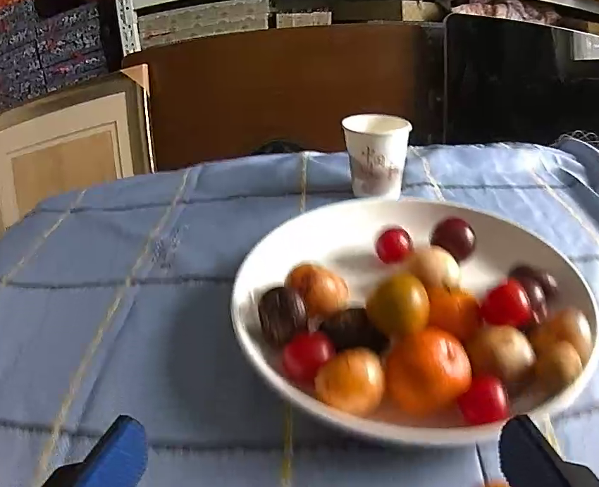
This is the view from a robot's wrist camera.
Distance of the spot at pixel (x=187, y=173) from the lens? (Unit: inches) around 23.1 in
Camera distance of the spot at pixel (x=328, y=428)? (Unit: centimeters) around 23.4 cm
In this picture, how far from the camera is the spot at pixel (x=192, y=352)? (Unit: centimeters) around 29.8 cm
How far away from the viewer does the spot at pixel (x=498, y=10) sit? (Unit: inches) around 44.2 in
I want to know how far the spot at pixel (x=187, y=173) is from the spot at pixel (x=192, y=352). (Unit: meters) around 0.347 m
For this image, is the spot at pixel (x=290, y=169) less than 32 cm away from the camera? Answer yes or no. no
